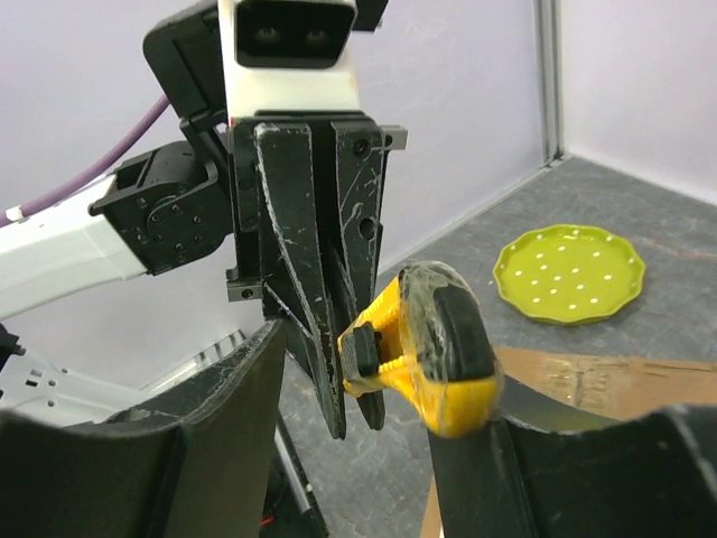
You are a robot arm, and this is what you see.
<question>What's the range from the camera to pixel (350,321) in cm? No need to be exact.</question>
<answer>I'd estimate 17 cm.</answer>
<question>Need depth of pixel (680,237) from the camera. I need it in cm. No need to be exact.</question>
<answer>Pixel (680,237) sits about 63 cm away.</answer>
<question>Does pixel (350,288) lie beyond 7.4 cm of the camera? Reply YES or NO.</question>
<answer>YES.</answer>
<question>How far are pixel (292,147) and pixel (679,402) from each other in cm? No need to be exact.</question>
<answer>Straight line: 31 cm.</answer>
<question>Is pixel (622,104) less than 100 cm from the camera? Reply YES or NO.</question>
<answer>YES.</answer>
